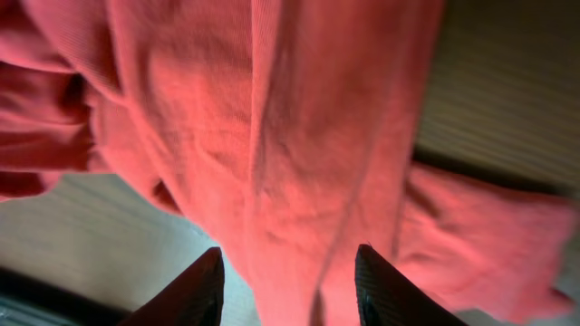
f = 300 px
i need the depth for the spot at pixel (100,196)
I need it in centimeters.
21.3 centimeters.
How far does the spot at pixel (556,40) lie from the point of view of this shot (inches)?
5.2 inches.
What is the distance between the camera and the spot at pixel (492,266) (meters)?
0.169 meters.
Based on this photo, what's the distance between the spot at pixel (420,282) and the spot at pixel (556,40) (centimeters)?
14.5 centimeters.
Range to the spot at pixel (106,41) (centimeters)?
12.3 centimeters.
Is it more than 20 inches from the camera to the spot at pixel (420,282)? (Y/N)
N.
